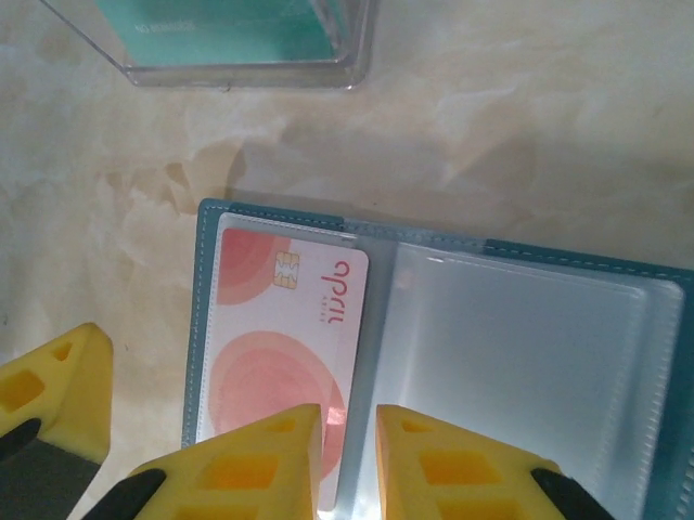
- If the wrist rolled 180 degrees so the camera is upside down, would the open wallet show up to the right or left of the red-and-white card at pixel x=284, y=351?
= left
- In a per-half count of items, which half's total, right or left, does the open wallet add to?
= right
